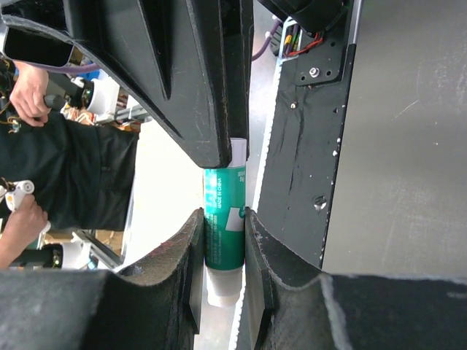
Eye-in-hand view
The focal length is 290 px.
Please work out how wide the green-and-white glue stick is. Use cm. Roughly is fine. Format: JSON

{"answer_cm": 2}

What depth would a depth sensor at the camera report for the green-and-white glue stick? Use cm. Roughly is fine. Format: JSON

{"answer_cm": 12}

